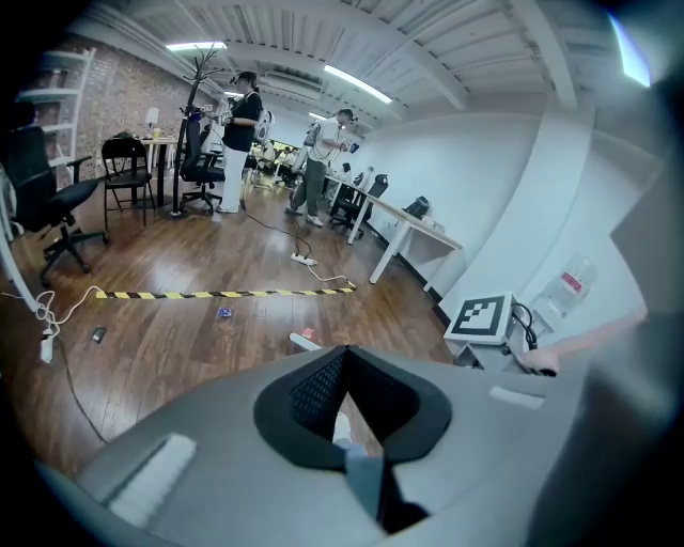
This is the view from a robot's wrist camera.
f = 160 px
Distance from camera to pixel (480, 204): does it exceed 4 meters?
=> No.
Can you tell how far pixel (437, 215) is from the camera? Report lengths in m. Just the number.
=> 2.08
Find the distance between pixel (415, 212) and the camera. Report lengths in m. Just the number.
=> 2.23
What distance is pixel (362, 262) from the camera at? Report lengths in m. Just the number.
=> 2.02
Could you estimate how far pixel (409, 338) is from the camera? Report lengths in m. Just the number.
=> 1.19
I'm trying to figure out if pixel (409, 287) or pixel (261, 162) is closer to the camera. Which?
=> pixel (409, 287)
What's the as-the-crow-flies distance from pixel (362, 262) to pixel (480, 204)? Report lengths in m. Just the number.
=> 1.63
